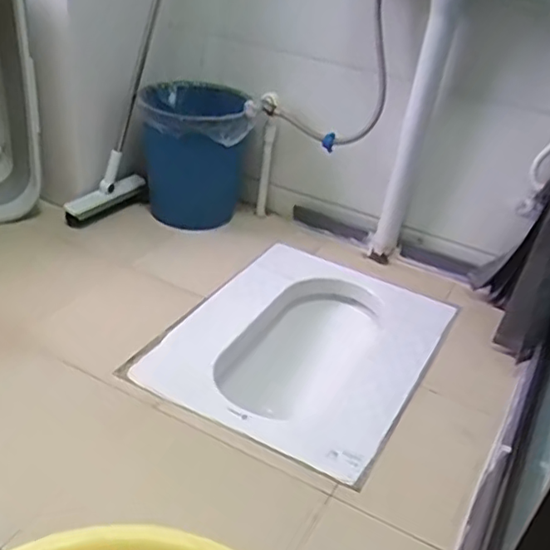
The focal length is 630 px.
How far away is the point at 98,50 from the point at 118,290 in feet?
1.809

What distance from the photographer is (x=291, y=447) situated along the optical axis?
927 mm

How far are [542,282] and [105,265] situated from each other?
31.87 inches

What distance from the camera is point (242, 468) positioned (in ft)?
2.870

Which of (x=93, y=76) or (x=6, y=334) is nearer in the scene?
(x=6, y=334)

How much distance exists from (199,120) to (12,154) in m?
0.441

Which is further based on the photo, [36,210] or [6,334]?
[36,210]

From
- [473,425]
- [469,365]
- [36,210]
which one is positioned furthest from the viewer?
[36,210]

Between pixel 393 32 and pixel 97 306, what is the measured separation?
706 millimetres

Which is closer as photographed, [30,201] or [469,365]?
[469,365]

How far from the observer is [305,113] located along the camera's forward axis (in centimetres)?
154.2

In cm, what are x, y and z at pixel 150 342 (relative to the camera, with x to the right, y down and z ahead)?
(-22.1, 12.0, 110.4)

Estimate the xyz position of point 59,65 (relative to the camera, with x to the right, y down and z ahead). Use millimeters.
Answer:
(-433, -419, 1279)

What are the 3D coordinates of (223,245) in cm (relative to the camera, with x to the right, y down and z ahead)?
(-12.3, -6.8, 148.3)

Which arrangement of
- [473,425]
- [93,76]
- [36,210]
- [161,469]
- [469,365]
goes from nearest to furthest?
[161,469] → [473,425] → [469,365] → [93,76] → [36,210]

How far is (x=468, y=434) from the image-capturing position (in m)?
1.009

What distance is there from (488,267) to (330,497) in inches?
27.95

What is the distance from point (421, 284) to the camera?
145.4cm

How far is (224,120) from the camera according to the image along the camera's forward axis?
51.60 inches

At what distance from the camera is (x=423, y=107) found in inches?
45.88

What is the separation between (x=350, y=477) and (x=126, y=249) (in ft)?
2.426

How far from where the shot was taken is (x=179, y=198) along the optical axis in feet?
4.672

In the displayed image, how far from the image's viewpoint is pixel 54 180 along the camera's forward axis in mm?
1425
